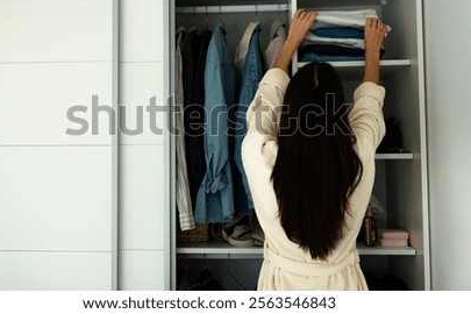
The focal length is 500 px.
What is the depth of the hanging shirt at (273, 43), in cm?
200.7
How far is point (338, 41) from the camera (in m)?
1.915
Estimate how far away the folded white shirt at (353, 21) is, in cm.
190.3
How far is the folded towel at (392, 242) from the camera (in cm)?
195.3
